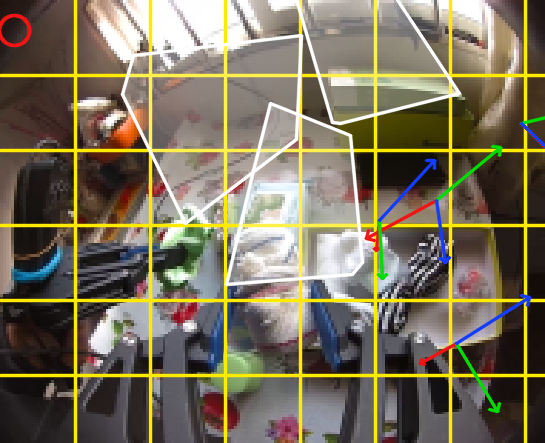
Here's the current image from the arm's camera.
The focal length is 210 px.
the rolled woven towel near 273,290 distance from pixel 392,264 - 7 in
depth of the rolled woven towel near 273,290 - 4 in
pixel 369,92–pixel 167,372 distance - 14 in
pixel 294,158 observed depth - 16 in
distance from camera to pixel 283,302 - 4 in
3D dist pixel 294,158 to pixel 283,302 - 14 in
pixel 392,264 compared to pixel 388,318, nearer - pixel 388,318
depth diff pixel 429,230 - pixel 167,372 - 7 in
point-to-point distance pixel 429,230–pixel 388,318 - 5 in
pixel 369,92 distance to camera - 9 in
